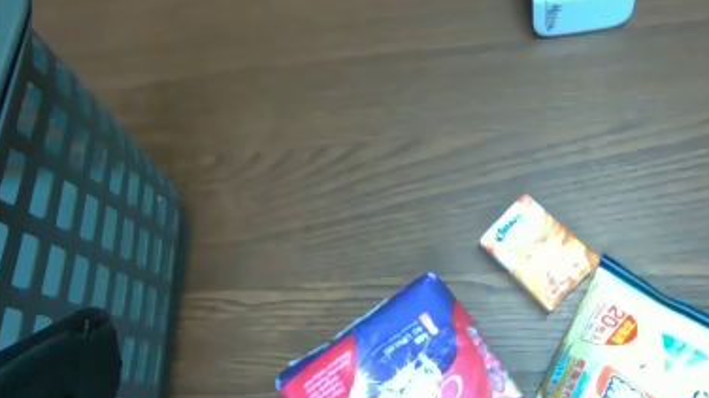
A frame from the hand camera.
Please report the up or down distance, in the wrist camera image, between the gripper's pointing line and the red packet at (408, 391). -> 258 millimetres down
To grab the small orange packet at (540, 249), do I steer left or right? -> right
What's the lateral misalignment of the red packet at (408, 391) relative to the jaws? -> 13 millimetres to the left
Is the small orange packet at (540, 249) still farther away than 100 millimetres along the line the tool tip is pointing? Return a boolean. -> true
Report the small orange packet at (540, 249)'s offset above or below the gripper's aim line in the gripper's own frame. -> 211 millimetres down
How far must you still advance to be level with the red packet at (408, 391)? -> 212 millimetres
